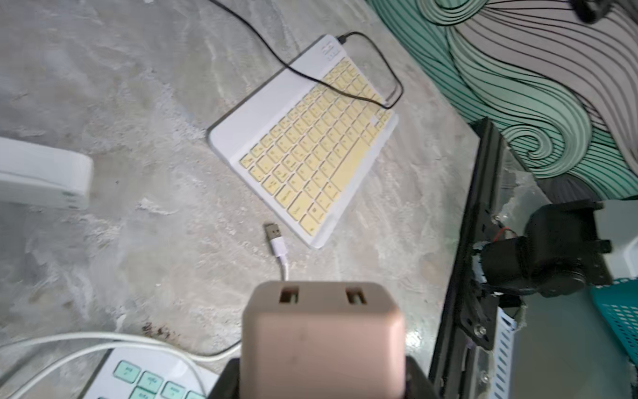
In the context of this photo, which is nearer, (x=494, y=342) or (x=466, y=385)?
(x=466, y=385)

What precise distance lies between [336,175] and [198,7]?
0.730ft

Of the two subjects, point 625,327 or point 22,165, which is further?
point 625,327

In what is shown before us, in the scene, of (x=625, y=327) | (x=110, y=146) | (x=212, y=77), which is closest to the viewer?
(x=110, y=146)

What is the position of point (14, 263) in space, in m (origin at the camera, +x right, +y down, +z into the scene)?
(-0.191, 0.037, 0.196)

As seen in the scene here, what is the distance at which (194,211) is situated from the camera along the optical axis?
0.264m

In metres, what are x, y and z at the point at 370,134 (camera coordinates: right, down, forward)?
(0.068, -0.079, 0.411)

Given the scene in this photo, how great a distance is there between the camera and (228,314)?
0.255 m

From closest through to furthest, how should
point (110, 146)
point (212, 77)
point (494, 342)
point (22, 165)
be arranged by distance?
point (22, 165) < point (110, 146) < point (212, 77) < point (494, 342)

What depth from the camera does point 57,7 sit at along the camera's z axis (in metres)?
0.253

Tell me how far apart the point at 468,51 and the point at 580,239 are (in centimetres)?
37.2

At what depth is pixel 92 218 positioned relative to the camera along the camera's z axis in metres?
0.225

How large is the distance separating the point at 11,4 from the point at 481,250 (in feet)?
1.778

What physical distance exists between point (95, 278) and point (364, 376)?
214 millimetres

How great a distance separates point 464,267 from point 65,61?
482 millimetres

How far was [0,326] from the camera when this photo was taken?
185mm

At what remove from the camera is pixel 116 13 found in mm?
278

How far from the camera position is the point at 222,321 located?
251 mm

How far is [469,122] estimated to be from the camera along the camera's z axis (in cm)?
65.4

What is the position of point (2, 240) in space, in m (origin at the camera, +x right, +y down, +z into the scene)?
(-0.199, 0.024, 0.196)

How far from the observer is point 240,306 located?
26.2 centimetres

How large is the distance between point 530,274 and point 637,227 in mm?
109

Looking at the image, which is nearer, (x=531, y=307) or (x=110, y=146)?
(x=110, y=146)
